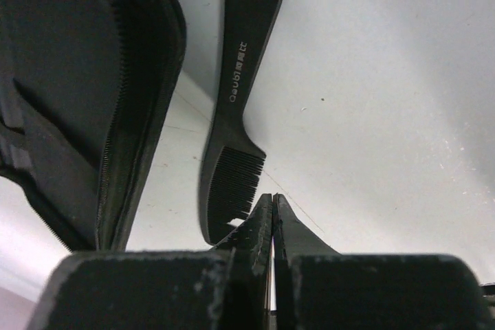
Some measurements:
> How much do the fingers need to go left or right to get in line with the black pouch, in centimetres?
Left: 7.6 cm
> How far is the black comb from the end effector fingertips, in centimetres?
Around 3.7 cm
> What is the projected distance from the fingertips to the black pouch along the approach direction, in centimetres?
Around 2.6 cm
